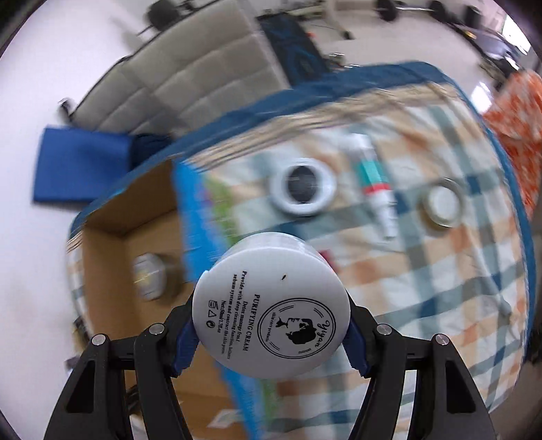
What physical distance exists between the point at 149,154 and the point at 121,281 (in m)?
0.615

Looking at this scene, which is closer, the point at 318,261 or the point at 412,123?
the point at 318,261

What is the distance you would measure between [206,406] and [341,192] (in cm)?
39.0

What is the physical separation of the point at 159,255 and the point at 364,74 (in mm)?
440

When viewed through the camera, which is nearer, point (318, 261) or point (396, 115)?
point (318, 261)

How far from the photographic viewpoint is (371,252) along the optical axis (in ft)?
0.812

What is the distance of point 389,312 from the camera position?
226 mm

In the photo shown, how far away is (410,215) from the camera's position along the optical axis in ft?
0.780

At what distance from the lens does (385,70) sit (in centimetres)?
25.5

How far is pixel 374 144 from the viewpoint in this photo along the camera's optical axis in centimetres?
26.2

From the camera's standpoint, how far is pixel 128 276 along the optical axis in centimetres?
34.6

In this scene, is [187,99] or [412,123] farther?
[187,99]

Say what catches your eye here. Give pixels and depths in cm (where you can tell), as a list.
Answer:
- open cardboard box (108, 216): 28.1 cm
- white ring-shaped compact (301, 190)
- metal lid (443, 206): 20.8 cm
- orange patterned cloth (517, 105)
- white cream jar (272, 308): 7.8 cm
- grey sofa (188, 71): 52.1 cm

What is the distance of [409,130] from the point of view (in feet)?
0.791

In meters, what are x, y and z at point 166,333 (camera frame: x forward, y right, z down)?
(0.068, -0.041, 0.044)

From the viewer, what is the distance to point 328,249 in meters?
0.265

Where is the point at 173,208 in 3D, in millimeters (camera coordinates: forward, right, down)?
(331, -163, -21)

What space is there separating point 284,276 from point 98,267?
0.383m
